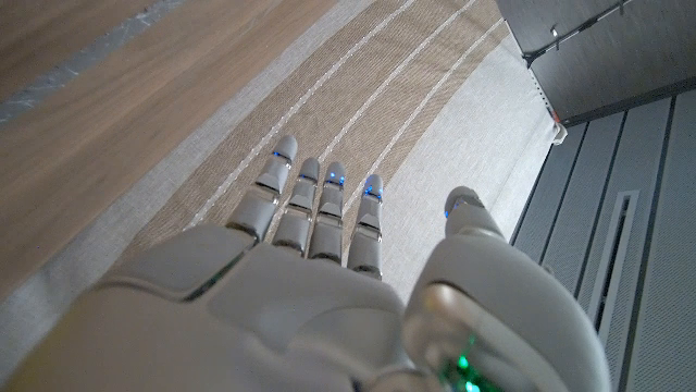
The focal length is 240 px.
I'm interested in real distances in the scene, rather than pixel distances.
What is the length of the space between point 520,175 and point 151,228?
96.6 cm

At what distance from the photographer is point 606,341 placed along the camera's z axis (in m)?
0.87

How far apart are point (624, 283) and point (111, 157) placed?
1529mm

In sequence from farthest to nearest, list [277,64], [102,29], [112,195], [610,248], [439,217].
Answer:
1. [610,248]
2. [439,217]
3. [277,64]
4. [112,195]
5. [102,29]

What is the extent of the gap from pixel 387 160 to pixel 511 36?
0.67 metres

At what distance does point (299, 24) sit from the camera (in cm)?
50.6

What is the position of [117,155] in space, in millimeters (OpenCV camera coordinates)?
(-275, -53, 294)

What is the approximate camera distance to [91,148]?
0.25 meters

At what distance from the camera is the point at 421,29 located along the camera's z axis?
66.6 centimetres

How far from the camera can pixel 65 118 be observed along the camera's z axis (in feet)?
0.66

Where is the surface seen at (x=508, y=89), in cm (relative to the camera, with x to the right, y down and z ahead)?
(53.7, -33.7, 78.3)

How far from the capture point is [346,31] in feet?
1.89

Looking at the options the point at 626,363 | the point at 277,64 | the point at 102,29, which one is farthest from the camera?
the point at 626,363

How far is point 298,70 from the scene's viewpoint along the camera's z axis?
517 mm

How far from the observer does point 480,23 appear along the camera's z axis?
75.7 centimetres

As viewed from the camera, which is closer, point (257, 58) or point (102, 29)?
point (102, 29)

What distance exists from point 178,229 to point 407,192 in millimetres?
479

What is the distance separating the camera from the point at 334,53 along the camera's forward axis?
1.826ft

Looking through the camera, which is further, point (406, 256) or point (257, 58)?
point (406, 256)

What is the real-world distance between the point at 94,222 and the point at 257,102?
12.23 inches

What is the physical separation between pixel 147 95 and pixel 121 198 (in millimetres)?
195

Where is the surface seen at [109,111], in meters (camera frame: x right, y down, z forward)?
(-0.229, -0.082, 0.236)

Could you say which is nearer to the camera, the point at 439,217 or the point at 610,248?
the point at 439,217
